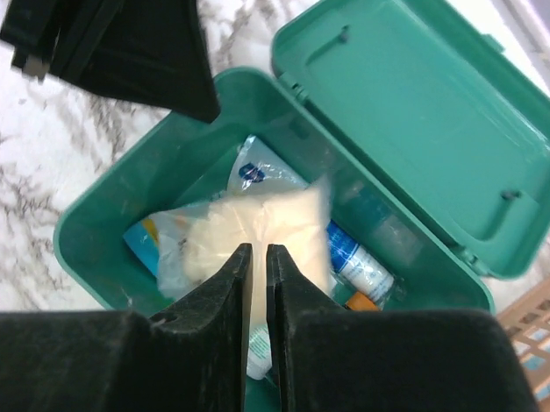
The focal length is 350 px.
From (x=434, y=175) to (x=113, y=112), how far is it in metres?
0.279

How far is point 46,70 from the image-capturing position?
0.419 feet

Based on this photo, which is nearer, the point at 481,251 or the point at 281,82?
the point at 281,82

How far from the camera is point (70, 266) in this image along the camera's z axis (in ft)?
0.624

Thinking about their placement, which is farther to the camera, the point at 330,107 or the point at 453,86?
the point at 453,86

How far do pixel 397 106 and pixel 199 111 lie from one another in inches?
5.82

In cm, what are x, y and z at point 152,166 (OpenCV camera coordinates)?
(-8.1, -2.6, 22.7)

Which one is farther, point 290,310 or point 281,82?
point 281,82

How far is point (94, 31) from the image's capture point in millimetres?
126

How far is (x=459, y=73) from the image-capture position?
270 mm

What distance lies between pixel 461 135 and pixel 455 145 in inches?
0.44

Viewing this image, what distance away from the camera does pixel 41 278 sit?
0.964 ft

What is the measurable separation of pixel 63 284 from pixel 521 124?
398mm

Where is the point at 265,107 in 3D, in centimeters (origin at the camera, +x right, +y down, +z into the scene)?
(-0.6, -6.5, 22.8)

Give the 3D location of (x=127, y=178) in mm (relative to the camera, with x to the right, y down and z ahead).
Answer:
(-91, -17, 213)

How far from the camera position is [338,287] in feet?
0.955

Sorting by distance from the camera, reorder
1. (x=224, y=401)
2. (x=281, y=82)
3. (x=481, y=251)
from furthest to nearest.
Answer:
1. (x=481, y=251)
2. (x=281, y=82)
3. (x=224, y=401)

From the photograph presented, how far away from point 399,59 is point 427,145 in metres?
0.071

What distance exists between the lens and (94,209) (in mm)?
207

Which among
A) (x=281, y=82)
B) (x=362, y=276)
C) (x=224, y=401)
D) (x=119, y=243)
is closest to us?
(x=224, y=401)

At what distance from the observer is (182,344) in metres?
0.044

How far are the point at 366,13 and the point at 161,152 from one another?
0.611 feet

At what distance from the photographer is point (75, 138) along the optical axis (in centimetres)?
31.0
